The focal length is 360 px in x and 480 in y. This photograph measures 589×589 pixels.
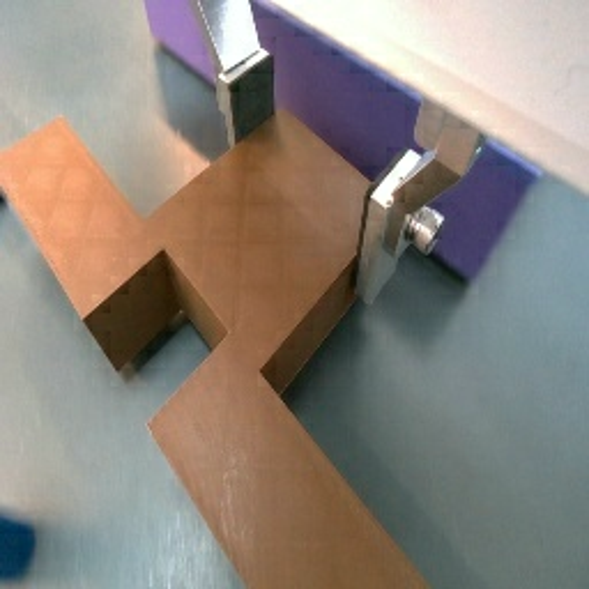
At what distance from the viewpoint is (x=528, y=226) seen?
183 mm

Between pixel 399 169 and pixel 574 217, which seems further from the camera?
pixel 574 217

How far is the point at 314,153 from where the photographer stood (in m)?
0.152

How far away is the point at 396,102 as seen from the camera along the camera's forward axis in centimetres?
14.1

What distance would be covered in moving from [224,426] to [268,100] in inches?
4.23

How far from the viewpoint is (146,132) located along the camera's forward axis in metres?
0.204

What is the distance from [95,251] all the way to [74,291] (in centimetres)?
1.3

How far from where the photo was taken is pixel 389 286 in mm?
165

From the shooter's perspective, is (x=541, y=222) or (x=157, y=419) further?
(x=541, y=222)

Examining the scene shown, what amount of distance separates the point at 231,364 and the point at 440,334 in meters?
0.095

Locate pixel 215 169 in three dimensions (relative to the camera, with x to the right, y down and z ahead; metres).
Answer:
(-0.030, -0.038, 0.146)

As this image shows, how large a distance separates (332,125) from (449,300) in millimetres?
82

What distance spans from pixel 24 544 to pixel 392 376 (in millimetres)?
135

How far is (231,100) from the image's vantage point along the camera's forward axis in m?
0.142

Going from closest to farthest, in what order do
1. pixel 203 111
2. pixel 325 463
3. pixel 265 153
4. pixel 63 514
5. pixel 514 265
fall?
pixel 325 463
pixel 63 514
pixel 265 153
pixel 514 265
pixel 203 111

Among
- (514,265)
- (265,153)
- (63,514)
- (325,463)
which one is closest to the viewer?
(325,463)

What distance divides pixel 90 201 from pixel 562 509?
0.192 m

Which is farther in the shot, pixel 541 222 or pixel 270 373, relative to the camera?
pixel 541 222

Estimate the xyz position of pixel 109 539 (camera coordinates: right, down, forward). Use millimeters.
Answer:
(-60, 62, 119)

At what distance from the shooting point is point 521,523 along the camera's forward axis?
0.410 feet

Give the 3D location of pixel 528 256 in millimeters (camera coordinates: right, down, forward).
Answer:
(118, -14, 175)

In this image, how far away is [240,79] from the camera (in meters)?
0.140

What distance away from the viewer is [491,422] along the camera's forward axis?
0.458ft
